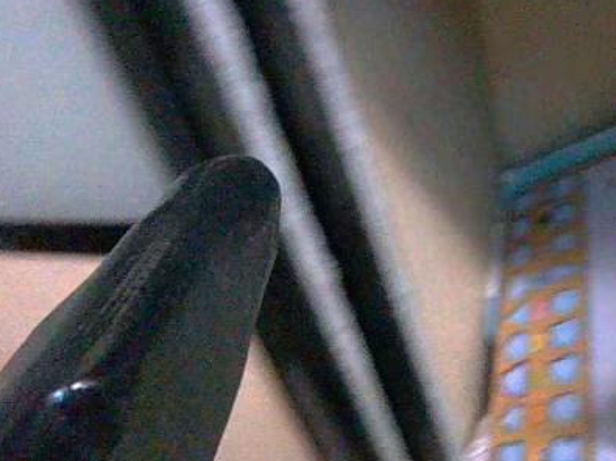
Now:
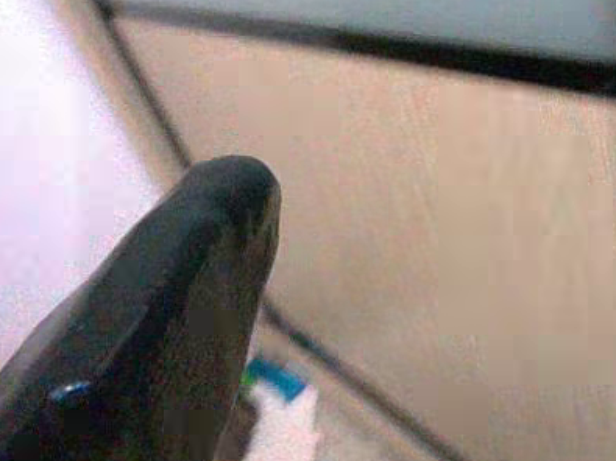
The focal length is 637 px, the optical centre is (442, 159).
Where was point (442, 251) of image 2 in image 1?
hidden
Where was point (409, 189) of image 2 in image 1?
hidden
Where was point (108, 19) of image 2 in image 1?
out of view
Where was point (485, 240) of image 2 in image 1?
hidden
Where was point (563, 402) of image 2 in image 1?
out of view
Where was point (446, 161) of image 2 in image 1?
hidden
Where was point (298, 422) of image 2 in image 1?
out of view
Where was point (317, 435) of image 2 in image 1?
out of view
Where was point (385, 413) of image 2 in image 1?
out of view
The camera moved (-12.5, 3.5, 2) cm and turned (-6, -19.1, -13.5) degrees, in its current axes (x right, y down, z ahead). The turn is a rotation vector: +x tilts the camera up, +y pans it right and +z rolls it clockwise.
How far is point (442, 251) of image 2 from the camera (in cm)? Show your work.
Same point in image 1: hidden, so can't triangulate
Estimated depth ~ 48.9 cm
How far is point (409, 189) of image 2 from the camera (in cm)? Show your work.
Same point in image 1: hidden, so can't triangulate
Estimated depth ~ 47.4 cm
